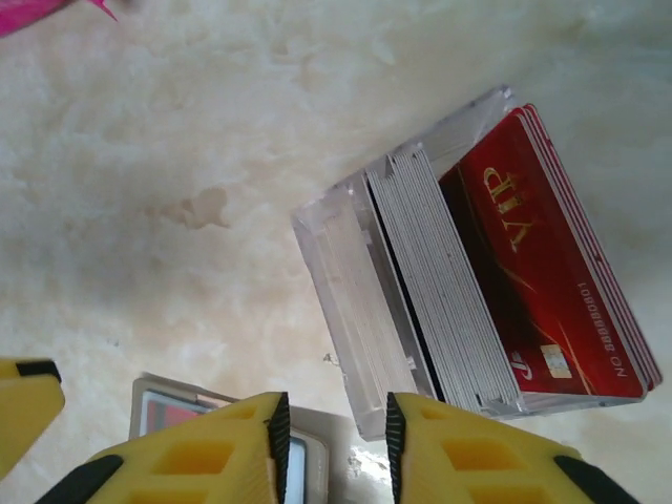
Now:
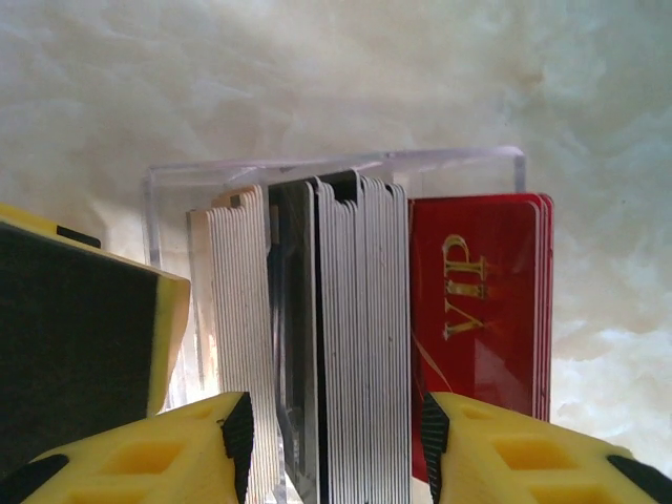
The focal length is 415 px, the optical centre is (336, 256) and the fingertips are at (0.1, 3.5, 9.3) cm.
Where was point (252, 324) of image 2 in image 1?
[367, 282]
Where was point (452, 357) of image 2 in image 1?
[525, 264]
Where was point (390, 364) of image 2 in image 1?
[455, 273]
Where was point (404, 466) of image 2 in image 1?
[500, 358]
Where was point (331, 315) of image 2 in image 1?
[400, 252]
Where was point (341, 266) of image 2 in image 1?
[397, 217]
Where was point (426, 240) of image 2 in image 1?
[473, 183]
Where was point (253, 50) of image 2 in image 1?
[351, 125]
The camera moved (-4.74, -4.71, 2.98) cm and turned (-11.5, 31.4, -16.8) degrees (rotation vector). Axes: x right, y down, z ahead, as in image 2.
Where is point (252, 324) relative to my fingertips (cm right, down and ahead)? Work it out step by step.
In image 1: (367, 282)
Lens distortion: small
Without the rotation = (367, 282) rotated by (11.5, -31.4, 16.8) degrees = (129, 167)
Disparity in y = 167 - 324 = -157 px
Pixels from centre = 167 - 256 = -89 px
Depth = (focal length * move down - pixels from centre * move ahead) / disparity = (415 * (-4.71) - (-89) * 2.98) / (-157) = (-1954.65 - (-265.22)) / (-157) = -1689.43 / (-157) = 10.8 cm
Right of the camera = (x - centre x) * depth / focal length = (252 - 336) * 10.8 / 415 = -2.2 cm
Down from the camera = (y - centre y) * depth / focal length = (324 - 256) * 10.8 / 415 = 1.8 cm
Offset = (right, down, depth) - fingertips = (-2.2, 1.8, 10.8) - (0.1, 3.5, 9.3) = (-2.3, -1.7, 1.5) cm
Is that point where the fingertips would close? no
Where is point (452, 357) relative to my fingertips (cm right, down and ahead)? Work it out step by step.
In image 1: (525, 264)
Lens distortion: small
Without the rotation = (525, 264) rotated by (11.5, -31.4, 16.8) degrees = (291, 200)
Disparity in x = 291 - 452 = -161 px
Pixels from centre = 291 - 336 = -45 px
Depth = (focal length * move right - pixels from centre * move ahead) / disparity = (415 * (-4.74) - (-45) * 2.98) / (-161) = (-1967.1 - (-134.1)) / (-161) = -1833 / (-161) = 11.4 cm
Right of the camera = (x - centre x) * depth / focal length = (452 - 336) * 11.4 / 415 = 3.2 cm
Down from the camera = (y - centre y) * depth / focal length = (357 - 256) * 11.4 / 415 = 2.8 cm
Offset = (right, down, depth) - fingertips = (3.2, 2.8, 11.4) - (0.1, 3.5, 9.3) = (3.1, -0.7, 2.1) cm
Is that point where the fingertips would close? no
